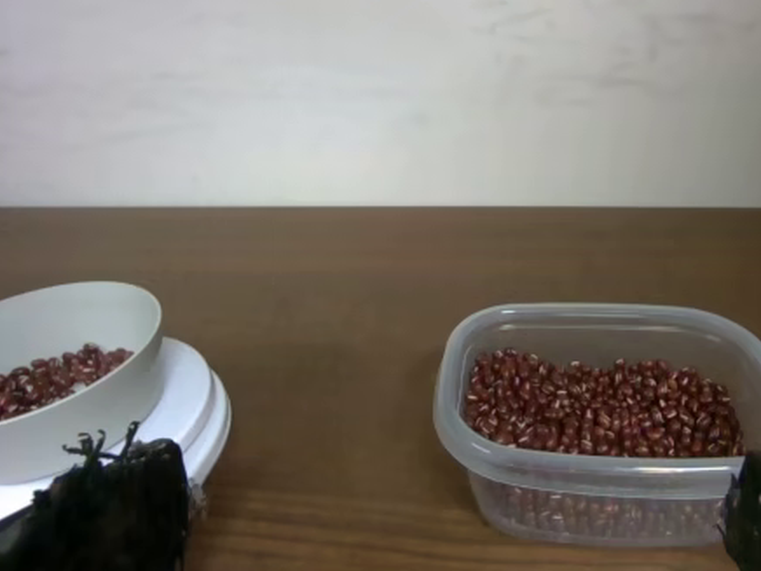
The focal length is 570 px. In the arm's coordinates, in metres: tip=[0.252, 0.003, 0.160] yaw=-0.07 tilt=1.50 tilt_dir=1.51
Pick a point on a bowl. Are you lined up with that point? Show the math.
Bowl: pixel (42, 322)
Going straight down, the gripper lands: below the image
Offset right in the image ≈ -0.251 m
Offset up in the image ≈ 0.200 m
Image right, in the arm's axes = (cos(yaw), sin(yaw)) = (cos(-0.07), sin(-0.07)) = (0.998, -0.070)
Image up, in the arm's axes = (-sin(yaw), cos(yaw)) = (0.070, 0.998)
Move = offset right × image right + offset up × image up = -0.251 × (0.998, -0.070) + 0.200 × (0.070, 0.998) = (-0.236, 0.217) m
Goal = tip + move = (0.252, 0.003) + (-0.236, 0.217) = (0.016, 0.220) m
Distance to move = √((-0.236)² + 0.217²) = 0.321 m
Lined up (within 0.02 m)? 0.321 ≥ 0.02, so no
